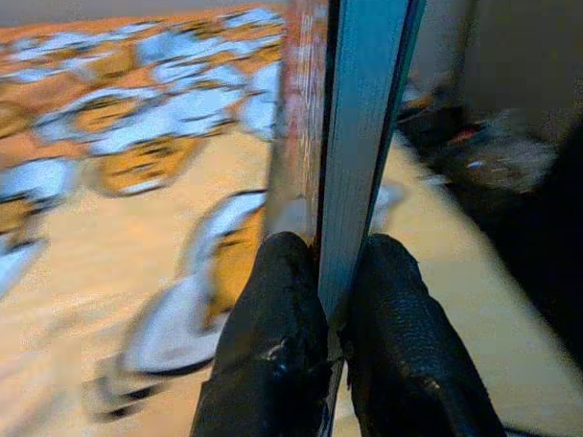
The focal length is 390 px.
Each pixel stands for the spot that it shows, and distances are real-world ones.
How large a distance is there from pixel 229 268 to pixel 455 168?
2.768 ft

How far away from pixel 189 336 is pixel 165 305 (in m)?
0.035

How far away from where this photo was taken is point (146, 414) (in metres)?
0.238

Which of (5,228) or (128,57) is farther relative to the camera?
(128,57)

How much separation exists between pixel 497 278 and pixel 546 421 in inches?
4.01

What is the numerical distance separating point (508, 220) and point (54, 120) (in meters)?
0.879

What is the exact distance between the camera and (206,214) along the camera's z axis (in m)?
0.364

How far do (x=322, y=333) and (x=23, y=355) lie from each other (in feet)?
0.952

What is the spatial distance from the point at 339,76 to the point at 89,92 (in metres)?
0.746

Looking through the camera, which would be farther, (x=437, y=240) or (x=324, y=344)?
(x=437, y=240)

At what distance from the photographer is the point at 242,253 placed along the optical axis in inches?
12.43

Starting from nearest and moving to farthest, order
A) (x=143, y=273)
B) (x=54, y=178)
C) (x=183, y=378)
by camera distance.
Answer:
(x=183, y=378)
(x=143, y=273)
(x=54, y=178)

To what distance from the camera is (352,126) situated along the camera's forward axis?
6.2cm

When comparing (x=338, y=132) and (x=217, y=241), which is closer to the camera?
(x=338, y=132)

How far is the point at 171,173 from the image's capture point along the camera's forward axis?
0.432 metres

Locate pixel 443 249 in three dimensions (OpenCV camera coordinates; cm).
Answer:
(12.7, 2.6, 32.4)

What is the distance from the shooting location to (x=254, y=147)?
453 millimetres

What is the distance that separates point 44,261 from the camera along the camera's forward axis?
1.131ft

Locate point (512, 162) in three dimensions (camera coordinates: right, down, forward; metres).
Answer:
(0.549, -0.139, 0.951)

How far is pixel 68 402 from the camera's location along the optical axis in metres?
0.246

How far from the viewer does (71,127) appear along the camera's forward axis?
567 mm

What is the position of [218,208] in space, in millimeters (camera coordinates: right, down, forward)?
(-69, -10, 367)

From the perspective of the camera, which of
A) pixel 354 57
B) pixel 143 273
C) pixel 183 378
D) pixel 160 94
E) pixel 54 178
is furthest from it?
pixel 160 94
